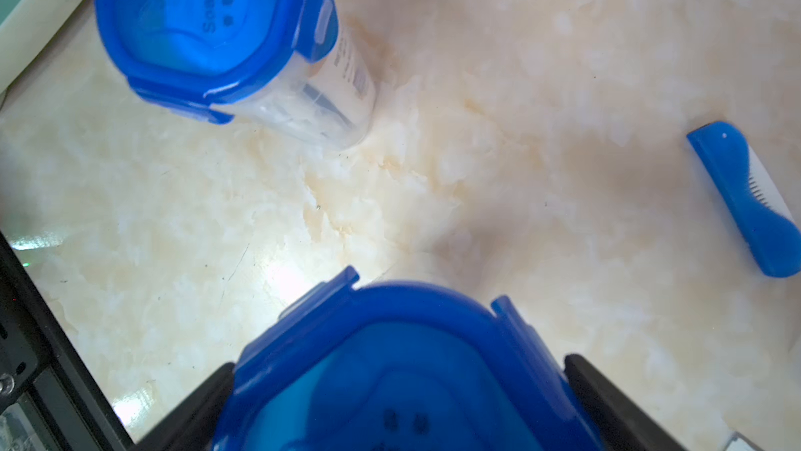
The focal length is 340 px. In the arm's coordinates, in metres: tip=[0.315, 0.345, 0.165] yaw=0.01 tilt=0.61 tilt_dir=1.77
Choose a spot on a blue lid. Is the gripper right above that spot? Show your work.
Blue lid: at (347, 427)
Going straight down, the gripper lands at: (405, 379)
Gap right in the image ≈ -0.009 m
Gap up in the image ≈ 0.000 m
Image right, in the arm's axes = (cos(yaw), sin(yaw)) = (cos(0.01), sin(0.01)) = (1.000, 0.010)
Image up, in the arm's axes = (-sin(yaw), cos(yaw)) = (-0.010, 1.000)
Move = gap right * image right + gap up * image up = -0.009 * (1.000, 0.010) + 0.000 * (-0.010, 1.000) = (-0.009, 0.000) m
Goal = tip + move = (0.315, 0.345) + (-0.009, 0.000) = (0.306, 0.345) m
Distance to move = sqrt((-0.009)^2 + 0.000^2) = 0.009 m
Lined up (within 0.02 m)? 0.009 < 0.02, so yes
